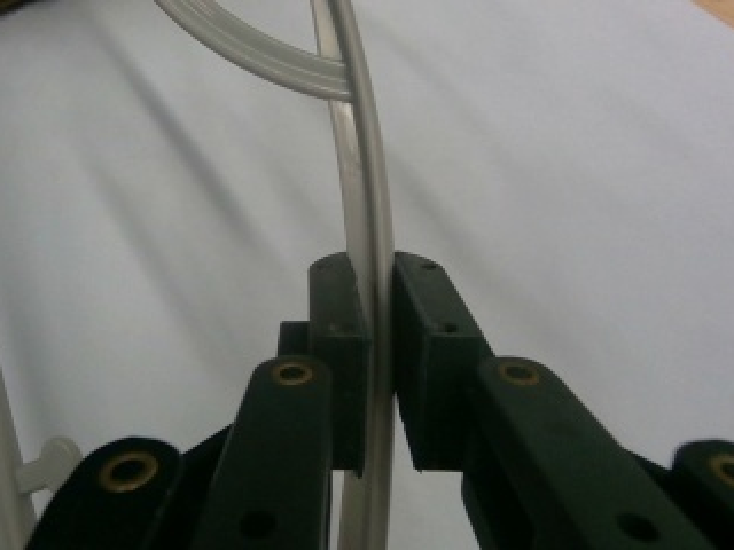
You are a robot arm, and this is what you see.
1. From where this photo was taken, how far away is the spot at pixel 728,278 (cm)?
24.4 cm
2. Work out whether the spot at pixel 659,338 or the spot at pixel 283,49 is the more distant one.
The spot at pixel 659,338
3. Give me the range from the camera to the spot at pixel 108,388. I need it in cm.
19.4 cm
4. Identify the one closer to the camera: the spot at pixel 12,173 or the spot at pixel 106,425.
The spot at pixel 106,425
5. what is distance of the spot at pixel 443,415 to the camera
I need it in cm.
7.8 cm
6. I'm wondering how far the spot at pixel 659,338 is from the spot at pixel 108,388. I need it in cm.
23.5 cm
